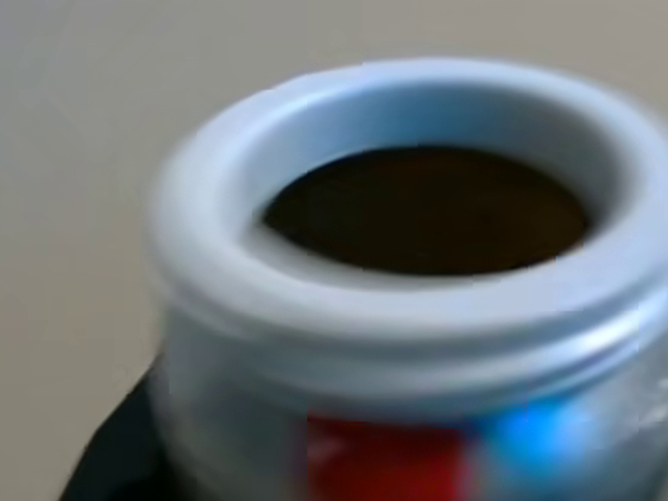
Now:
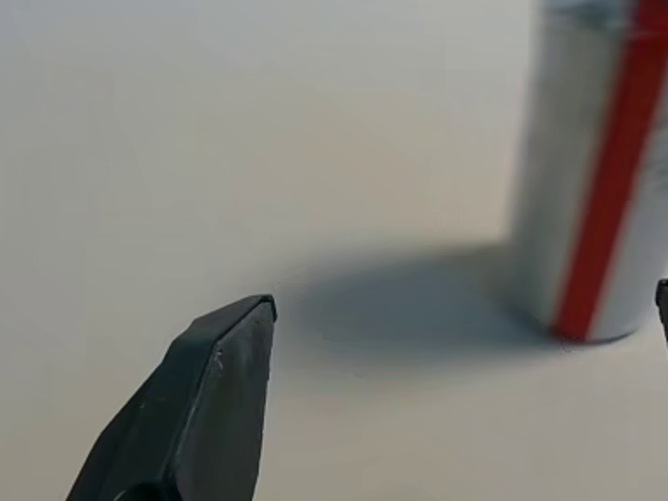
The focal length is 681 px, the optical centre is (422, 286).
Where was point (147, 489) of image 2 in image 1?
on the gripper
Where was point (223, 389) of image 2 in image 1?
on the gripper
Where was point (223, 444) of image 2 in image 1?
on the gripper
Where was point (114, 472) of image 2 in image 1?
on the gripper
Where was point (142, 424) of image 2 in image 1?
on the gripper
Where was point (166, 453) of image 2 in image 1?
on the gripper
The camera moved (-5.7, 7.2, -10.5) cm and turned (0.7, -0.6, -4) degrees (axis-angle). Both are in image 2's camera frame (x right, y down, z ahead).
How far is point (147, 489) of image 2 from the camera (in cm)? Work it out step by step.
Match in image 1: it moves with the camera, so can't triangulate
Depth by eye ≈ 7.7 cm
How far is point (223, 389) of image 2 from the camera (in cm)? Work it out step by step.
Match in image 1: it moves with the camera, so can't triangulate
Depth by eye ≈ 9.7 cm
